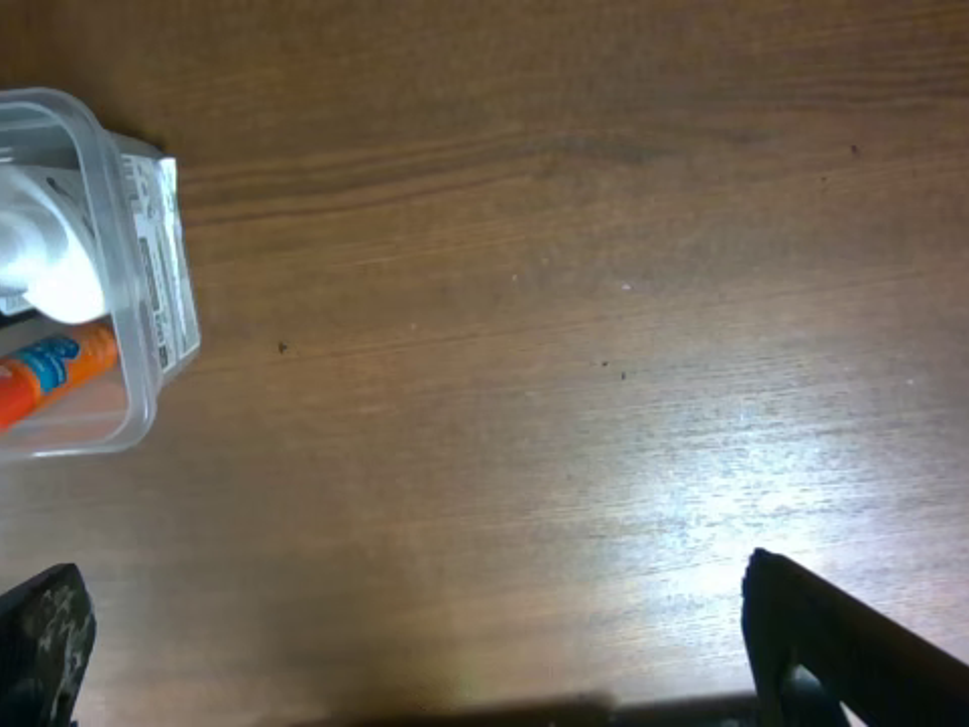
Operator: What lateral and vertical jog brings the TCP onto the line toward the bottle near (3, 243)? In millimetres, please.
Robot: left 123 mm, up 20 mm
Operator: what is distance of the bottle near (3, 243) to the camera
In millimetres, please.
Robot: about 206 mm
